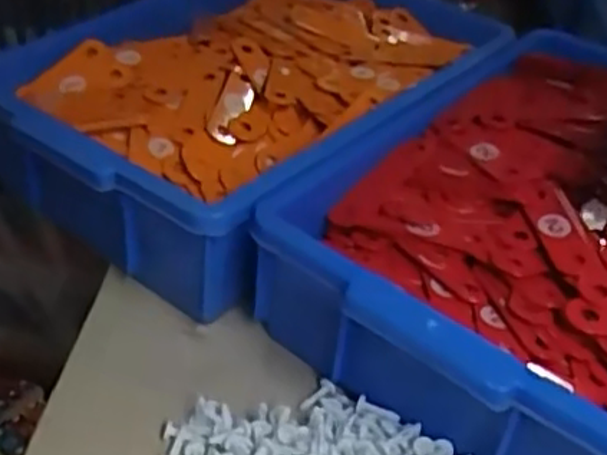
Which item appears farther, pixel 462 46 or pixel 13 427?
pixel 13 427

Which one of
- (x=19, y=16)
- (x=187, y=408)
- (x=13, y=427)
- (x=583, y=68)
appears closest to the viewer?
(x=187, y=408)

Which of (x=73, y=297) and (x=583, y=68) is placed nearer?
(x=583, y=68)

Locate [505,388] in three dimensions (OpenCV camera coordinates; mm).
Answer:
(88, 70, 363)

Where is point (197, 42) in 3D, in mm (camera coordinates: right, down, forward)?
(-81, -141, 604)

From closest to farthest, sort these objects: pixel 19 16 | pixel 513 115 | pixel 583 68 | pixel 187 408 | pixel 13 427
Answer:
pixel 187 408
pixel 513 115
pixel 583 68
pixel 19 16
pixel 13 427

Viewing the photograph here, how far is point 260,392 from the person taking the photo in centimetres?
46.1

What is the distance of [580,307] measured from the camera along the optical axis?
0.423 meters

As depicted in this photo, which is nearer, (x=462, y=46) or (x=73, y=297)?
(x=462, y=46)

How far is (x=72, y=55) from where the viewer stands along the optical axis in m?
0.560

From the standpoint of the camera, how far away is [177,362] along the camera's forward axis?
18.53 inches

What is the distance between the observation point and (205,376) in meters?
0.466

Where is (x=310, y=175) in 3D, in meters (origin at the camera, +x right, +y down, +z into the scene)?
(0.004, -0.030, 0.473)

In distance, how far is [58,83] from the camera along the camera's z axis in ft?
1.808

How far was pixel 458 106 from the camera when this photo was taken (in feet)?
1.844

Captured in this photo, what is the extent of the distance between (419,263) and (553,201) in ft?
0.306

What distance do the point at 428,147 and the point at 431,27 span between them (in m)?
0.182

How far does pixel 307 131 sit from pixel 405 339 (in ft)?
0.655

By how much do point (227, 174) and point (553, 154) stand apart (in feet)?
0.672

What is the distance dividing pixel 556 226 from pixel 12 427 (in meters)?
0.840

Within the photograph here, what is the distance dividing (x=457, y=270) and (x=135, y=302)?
0.642 ft

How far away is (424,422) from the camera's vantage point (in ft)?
1.441

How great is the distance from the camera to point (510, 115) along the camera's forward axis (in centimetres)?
54.7
